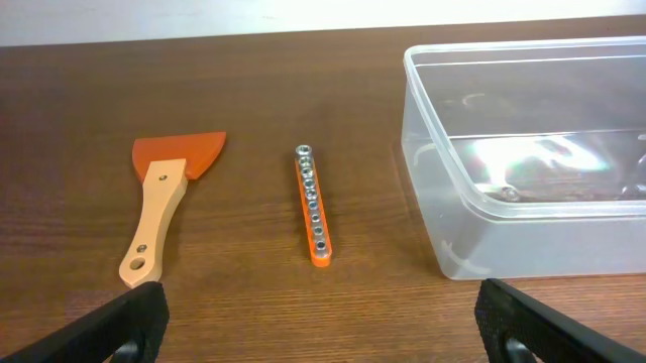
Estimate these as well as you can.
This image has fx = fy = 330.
Q1. Should the gripper head left in the camera's view if it wants to get sideways closer to the pale wooden handle?
A1. yes

Q2. Gust hitting the pale wooden handle on its outward-facing side: would it move right or left in the photo?
A2. right

